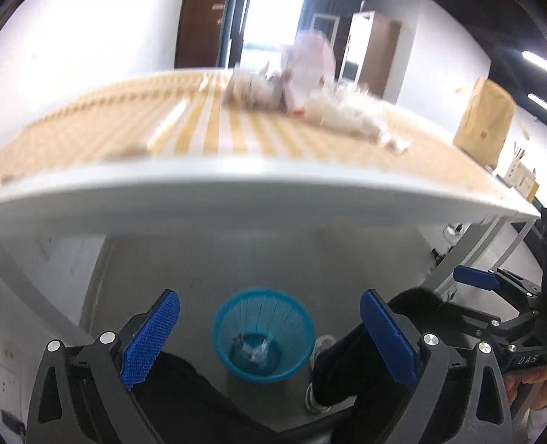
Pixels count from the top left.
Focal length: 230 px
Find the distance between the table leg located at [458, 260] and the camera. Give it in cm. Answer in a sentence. From where the picture was taken, the table leg located at [458, 260] is about 44.5 cm away.
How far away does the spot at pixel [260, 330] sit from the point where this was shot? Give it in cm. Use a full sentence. The distance between the camera and the spot at pixel [260, 330] comes out to 71.5 cm.
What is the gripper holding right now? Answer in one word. Nothing
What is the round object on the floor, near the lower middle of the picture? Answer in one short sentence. It is a teal bin with something pale inside it.
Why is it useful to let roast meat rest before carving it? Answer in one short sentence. Resting helps the meat keep more of its juices when it is cut.
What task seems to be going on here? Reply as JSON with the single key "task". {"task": "tidying up rubbish into a bin"}
